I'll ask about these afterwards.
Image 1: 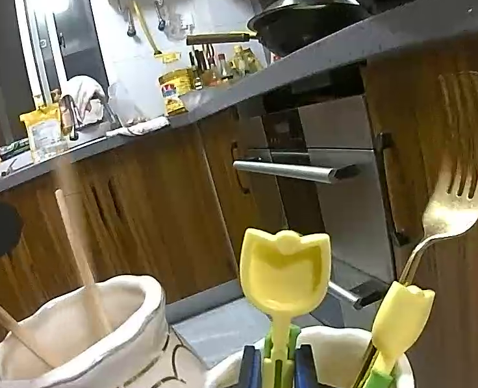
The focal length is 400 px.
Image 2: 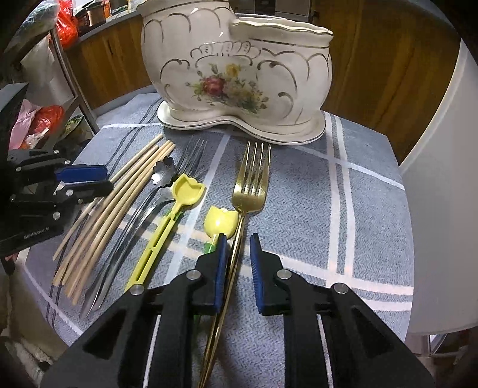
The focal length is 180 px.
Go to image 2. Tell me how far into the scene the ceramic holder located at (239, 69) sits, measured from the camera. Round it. Approximately 11 centimeters.
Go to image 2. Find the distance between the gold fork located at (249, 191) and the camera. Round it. Approximately 14 centimeters.
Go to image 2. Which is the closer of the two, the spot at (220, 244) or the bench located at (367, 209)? The spot at (220, 244).
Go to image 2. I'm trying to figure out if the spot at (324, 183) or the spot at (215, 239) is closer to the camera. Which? The spot at (215, 239).
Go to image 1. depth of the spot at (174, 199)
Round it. Approximately 151 centimeters.
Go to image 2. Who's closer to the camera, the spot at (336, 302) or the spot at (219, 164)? The spot at (336, 302).
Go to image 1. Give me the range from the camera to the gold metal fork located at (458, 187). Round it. Approximately 13 centimeters.
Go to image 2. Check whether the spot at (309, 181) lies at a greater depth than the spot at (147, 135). Nope.
